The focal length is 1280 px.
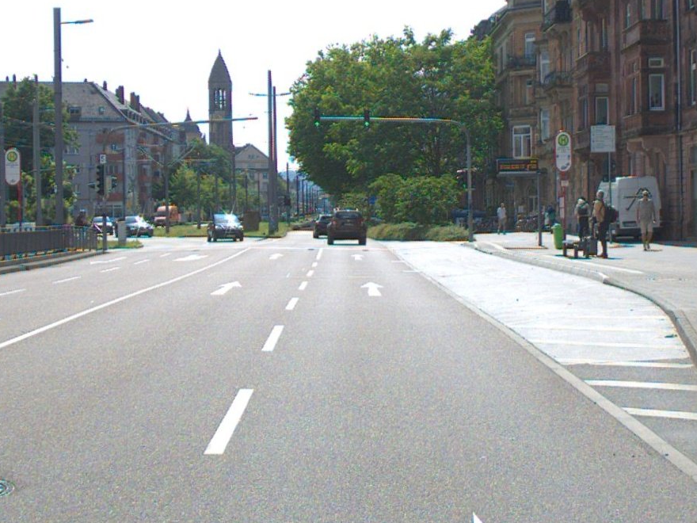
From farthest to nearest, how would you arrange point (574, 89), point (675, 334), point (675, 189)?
point (574, 89) → point (675, 189) → point (675, 334)

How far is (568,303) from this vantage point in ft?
65.7

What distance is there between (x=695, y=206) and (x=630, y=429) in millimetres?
43126

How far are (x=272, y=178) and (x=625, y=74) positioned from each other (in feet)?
99.4

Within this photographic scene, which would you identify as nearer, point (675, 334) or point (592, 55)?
point (675, 334)

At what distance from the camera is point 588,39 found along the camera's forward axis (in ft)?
228

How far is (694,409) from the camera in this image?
9.84m

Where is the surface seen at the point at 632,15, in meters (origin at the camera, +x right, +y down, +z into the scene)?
(13.29, -10.95, 59.11)

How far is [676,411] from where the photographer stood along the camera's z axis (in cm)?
982

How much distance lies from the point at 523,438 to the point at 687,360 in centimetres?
444

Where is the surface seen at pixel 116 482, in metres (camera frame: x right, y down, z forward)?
(-1.28, 1.17, 7.17)

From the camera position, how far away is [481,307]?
20.4 m

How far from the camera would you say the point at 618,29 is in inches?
2439

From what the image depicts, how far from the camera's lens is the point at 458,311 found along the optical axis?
771 inches

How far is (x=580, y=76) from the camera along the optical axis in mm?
64673

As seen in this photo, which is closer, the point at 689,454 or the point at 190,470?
the point at 190,470

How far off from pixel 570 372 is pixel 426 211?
5633cm

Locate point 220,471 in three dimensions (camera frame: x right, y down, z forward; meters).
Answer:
(-0.75, 1.17, 7.57)

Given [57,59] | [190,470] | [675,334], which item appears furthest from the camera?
[57,59]

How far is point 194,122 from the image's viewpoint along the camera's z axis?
58115mm

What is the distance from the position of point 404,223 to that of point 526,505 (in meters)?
66.1

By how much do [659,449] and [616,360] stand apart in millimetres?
4613
